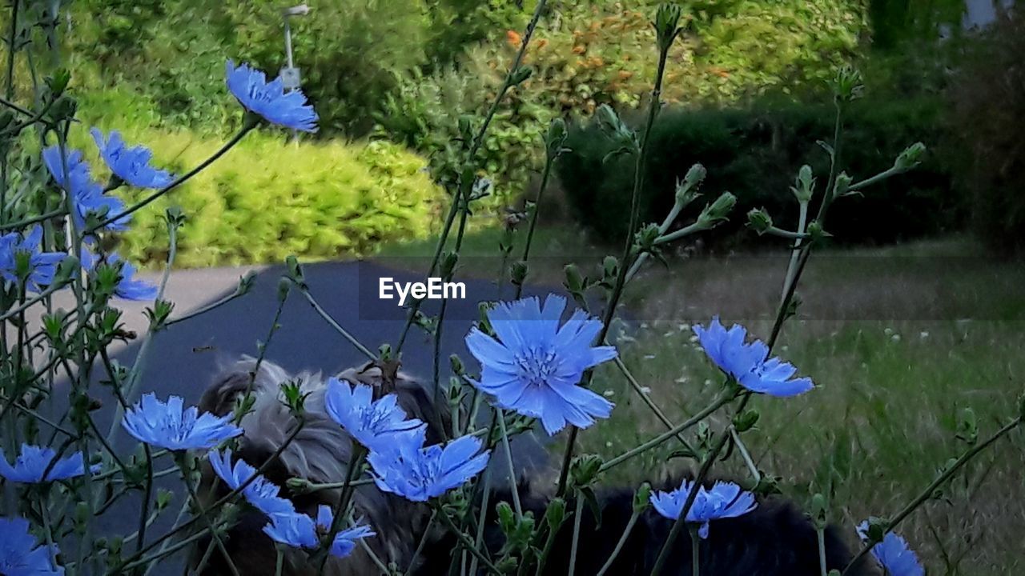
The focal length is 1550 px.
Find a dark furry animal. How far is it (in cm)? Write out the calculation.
Position in the image: (311, 466)
Edges: (218, 378), (408, 564)
Span in the image = sqrt((408 - 218)**2 + (564 - 378)**2) = 266 px
Actual span ~ 22.0 cm
Depth = focal length * actual span / span in the image = 1550 * 22.0 / 266 = 128.2 cm
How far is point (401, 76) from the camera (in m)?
1.276
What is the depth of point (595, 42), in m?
1.284
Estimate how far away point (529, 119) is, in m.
1.288
